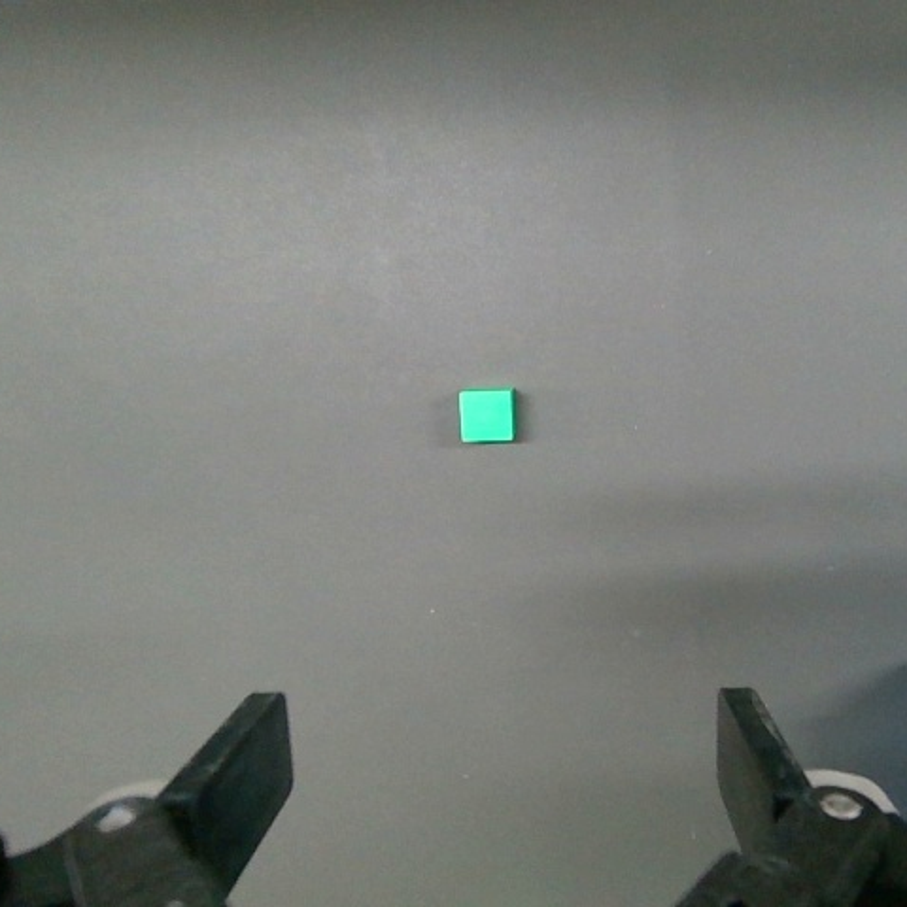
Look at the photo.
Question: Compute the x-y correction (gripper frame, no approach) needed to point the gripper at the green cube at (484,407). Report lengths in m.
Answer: left: 0.037m, then up: 0.069m

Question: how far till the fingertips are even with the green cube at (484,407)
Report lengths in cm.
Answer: about 35.4cm

